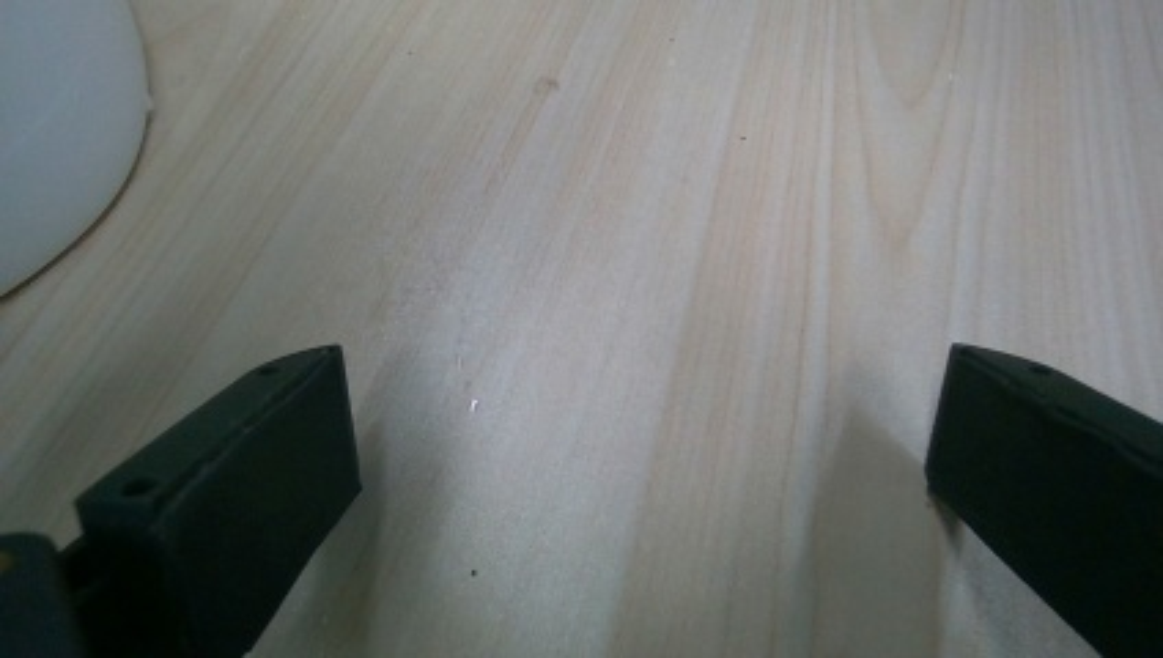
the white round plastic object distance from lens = 10.7 cm
